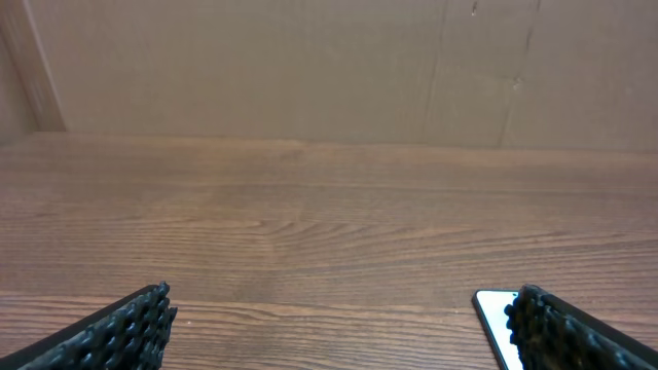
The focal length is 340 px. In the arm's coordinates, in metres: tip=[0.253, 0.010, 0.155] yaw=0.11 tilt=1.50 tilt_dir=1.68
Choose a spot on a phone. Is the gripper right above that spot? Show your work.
Phone: pixel (491, 301)
Going straight down, the gripper lands: below the picture
Error right in the picture ≈ 0.155 m
Error up in the picture ≈ 0.145 m
Picture right, in the arm's axes = (cos(yaw), sin(yaw)) = (cos(0.11), sin(0.11)) = (0.994, 0.110)
Picture up, in the arm's axes = (-sin(yaw), cos(yaw)) = (-0.110, 0.994)
Move = error right × picture right + error up × picture up = 0.155 × (0.994, 0.110) + 0.145 × (-0.110, 0.994) = (0.138, 0.161) m
New position = tip + move = (0.253, 0.010) + (0.138, 0.161) = (0.391, 0.171) m
Length of the move = √(0.138² + 0.161²) = 0.212 m
Lined up (within 0.02 m)? 0.212 ≥ 0.02, so no
